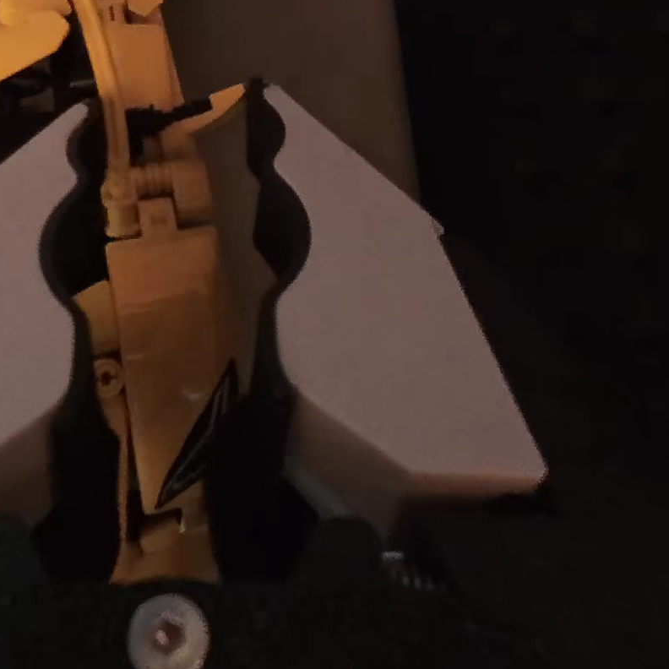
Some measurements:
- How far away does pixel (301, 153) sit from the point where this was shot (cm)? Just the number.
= 11.0
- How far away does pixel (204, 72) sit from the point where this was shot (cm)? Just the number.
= 19.6
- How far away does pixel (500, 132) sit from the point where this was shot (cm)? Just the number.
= 19.9
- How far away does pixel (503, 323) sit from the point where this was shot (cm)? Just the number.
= 9.0
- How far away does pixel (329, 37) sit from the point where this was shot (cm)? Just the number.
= 20.9
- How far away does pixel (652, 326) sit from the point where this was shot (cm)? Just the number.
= 20.1
